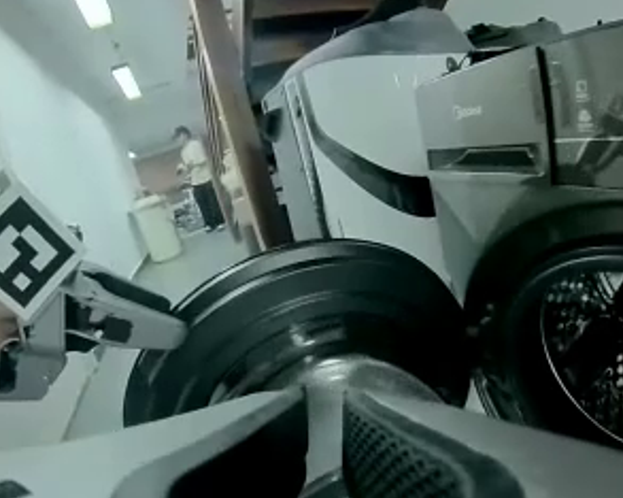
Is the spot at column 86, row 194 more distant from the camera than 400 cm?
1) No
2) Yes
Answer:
1
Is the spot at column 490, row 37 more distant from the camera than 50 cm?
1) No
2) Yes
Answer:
2
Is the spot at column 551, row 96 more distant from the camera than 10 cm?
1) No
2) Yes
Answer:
2
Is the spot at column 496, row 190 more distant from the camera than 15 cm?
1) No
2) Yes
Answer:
2
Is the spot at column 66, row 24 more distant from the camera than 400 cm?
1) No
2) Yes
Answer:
1
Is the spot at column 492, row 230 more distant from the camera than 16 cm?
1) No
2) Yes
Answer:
2
